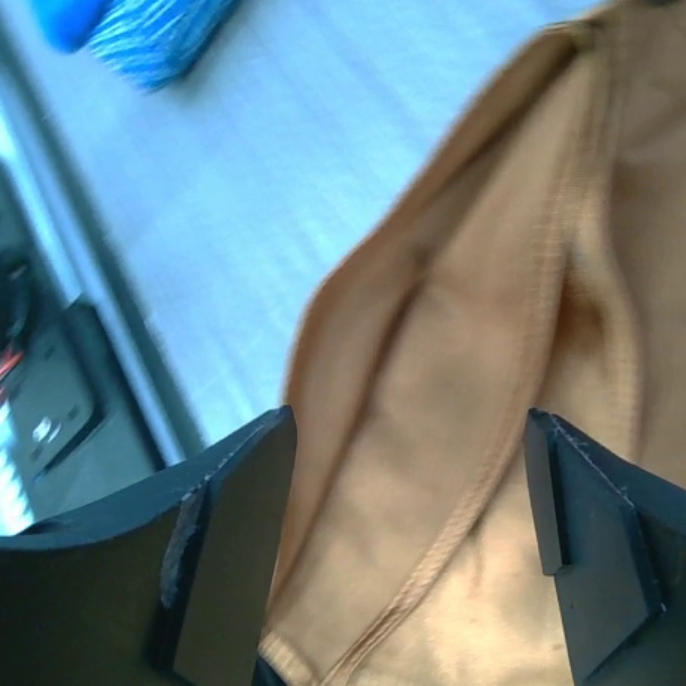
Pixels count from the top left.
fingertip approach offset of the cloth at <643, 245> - 0.06 m
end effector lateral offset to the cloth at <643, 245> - right 0.07 m
